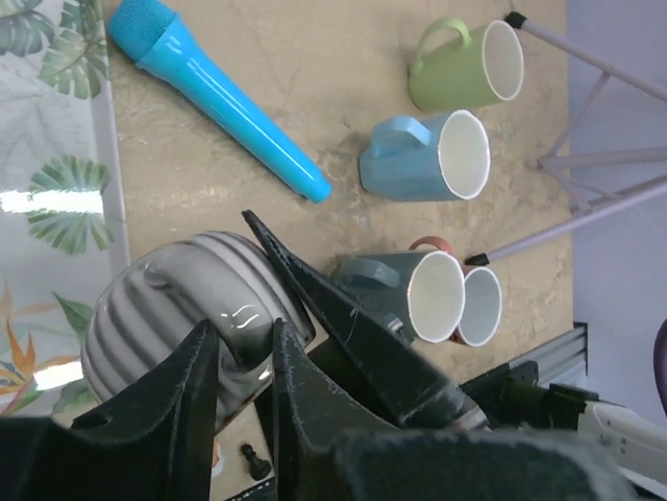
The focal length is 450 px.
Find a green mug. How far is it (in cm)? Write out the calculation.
Pixel: (466, 68)
Edge pixels: (410, 65), (523, 65)
Apparent size = 523 − 410 = 113 px
Physical size ≈ 12.2 cm
Depth = focal length × physical size / apparent size = 450 × 12.2 / 113 = 48.6 cm
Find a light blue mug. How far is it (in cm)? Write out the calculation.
Pixel: (429, 157)
Edge pixels: (359, 160), (490, 153)
Apparent size = √((490 − 359)² + (160 − 153)²) = 131 px
Physical size ≈ 12.7 cm
Depth = focal length × physical size / apparent size = 450 × 12.7 / 131 = 43.6 cm
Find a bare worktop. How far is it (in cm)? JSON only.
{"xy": [216, 198], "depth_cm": 39.3}
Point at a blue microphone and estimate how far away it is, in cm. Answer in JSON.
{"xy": [216, 94], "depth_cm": 35.2}
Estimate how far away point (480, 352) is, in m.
0.638
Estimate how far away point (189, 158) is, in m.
0.377
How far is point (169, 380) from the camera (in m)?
0.092
